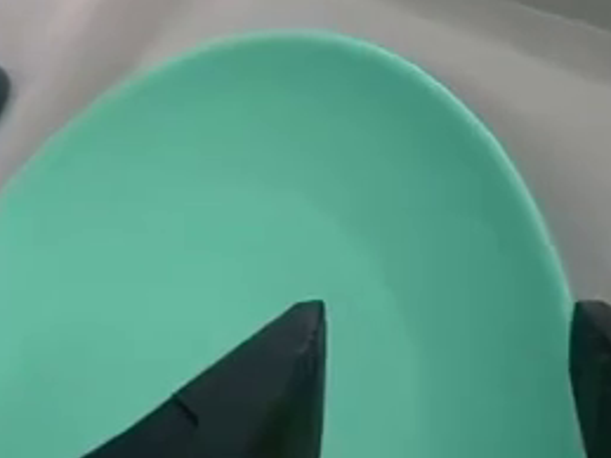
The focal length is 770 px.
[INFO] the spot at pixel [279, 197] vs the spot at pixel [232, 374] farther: the spot at pixel [279, 197]
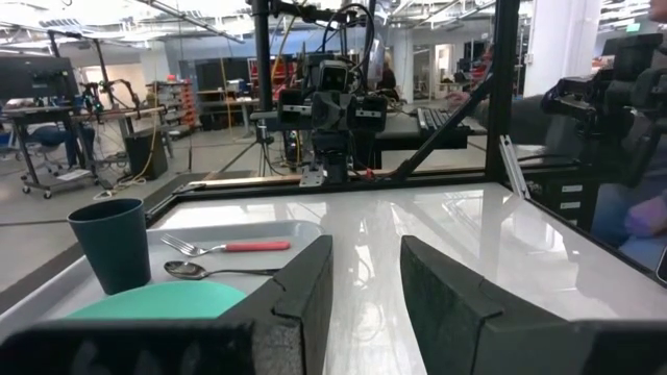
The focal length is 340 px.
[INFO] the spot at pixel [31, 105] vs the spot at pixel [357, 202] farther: the spot at pixel [31, 105]
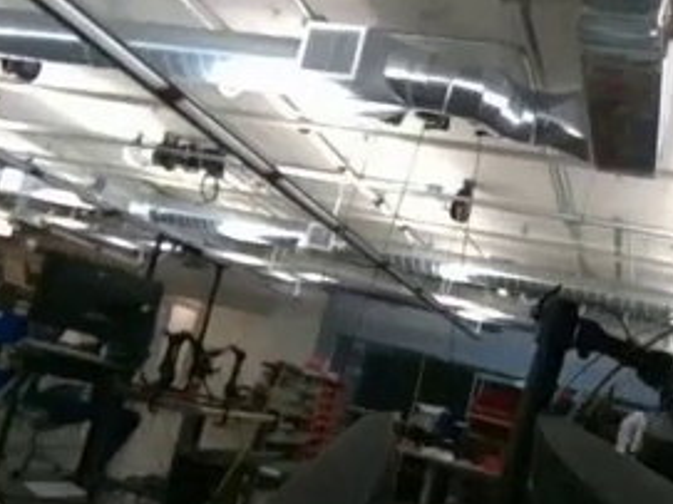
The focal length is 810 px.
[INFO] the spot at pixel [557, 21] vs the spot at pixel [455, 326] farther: the spot at pixel [455, 326]
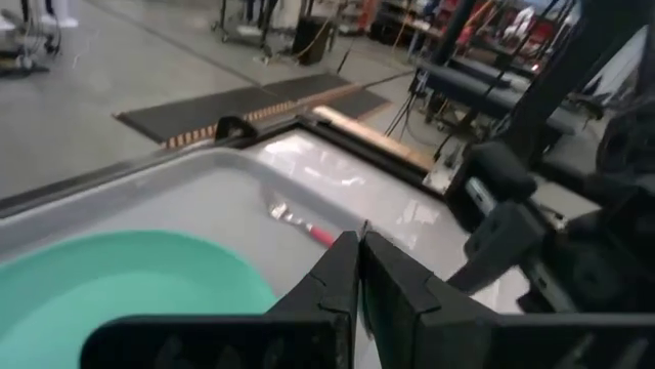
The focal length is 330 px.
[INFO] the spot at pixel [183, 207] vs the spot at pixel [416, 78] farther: the spot at pixel [416, 78]
